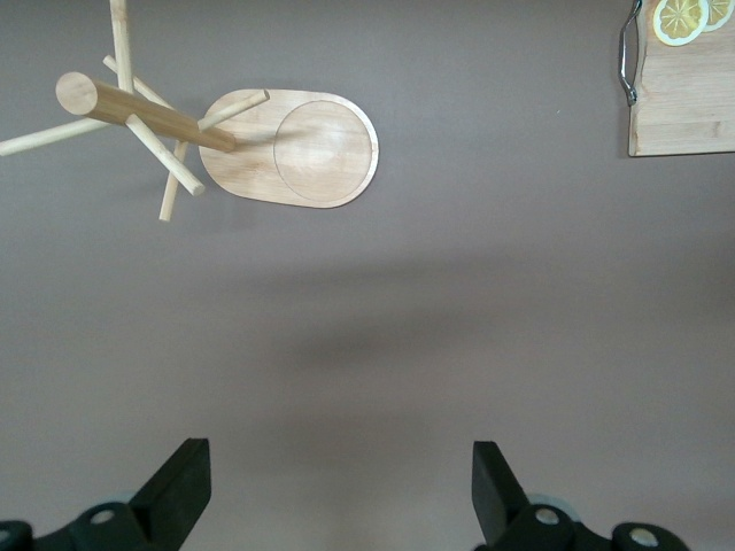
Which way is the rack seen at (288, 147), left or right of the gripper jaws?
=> left
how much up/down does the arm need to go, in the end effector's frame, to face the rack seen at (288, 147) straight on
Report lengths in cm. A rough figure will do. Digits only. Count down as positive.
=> -19
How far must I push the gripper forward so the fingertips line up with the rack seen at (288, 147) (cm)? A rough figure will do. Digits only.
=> 39
